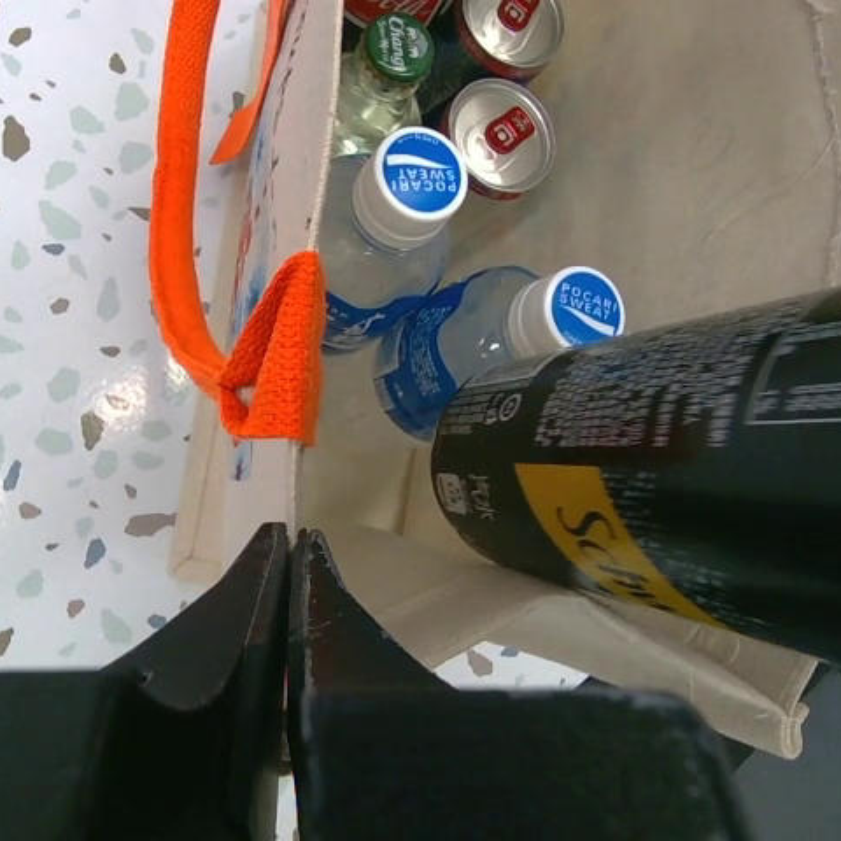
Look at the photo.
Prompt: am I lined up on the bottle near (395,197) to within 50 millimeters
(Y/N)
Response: Y

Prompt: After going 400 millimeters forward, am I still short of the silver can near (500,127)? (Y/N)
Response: N

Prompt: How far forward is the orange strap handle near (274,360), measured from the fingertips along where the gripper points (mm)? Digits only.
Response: 21

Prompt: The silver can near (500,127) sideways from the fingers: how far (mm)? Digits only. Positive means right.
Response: 84

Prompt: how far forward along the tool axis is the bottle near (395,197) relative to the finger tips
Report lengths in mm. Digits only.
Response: 100

